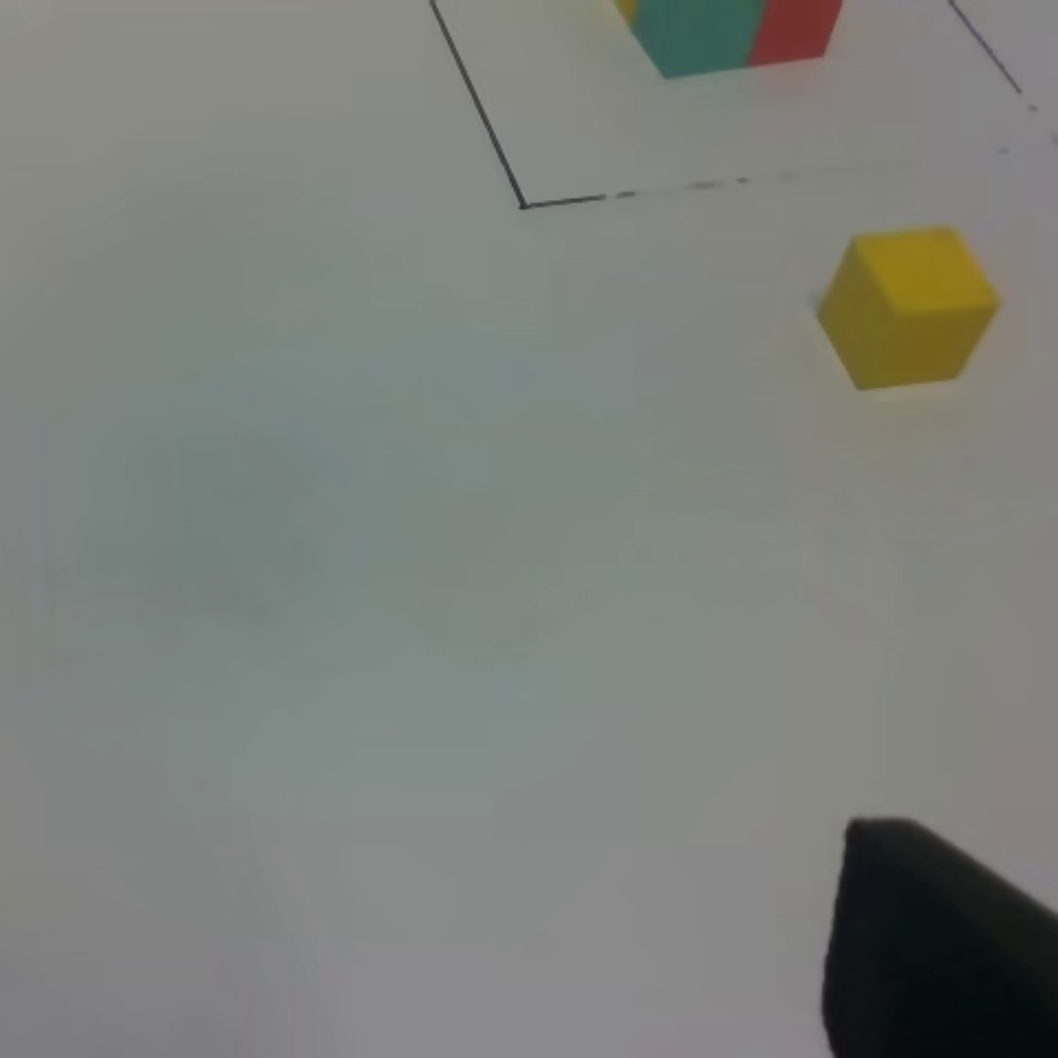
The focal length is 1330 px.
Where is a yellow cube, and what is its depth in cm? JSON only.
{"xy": [909, 309], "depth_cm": 45.8}
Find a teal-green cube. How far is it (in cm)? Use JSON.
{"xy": [688, 38], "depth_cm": 58.0}
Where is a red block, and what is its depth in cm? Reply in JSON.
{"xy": [796, 34], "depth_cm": 59.0}
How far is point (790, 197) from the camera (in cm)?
54.9
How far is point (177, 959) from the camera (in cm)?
35.7
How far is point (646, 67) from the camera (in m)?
0.596
